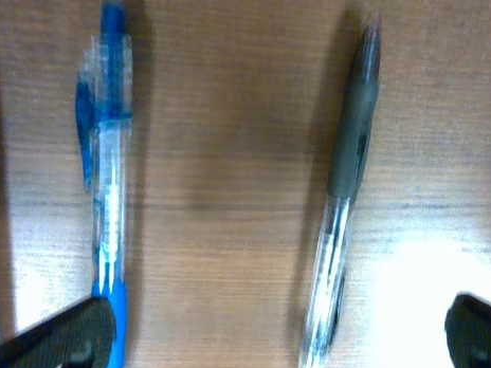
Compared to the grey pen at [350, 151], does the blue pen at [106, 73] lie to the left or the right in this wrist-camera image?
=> Left
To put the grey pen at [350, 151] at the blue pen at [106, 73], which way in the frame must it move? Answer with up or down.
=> Up
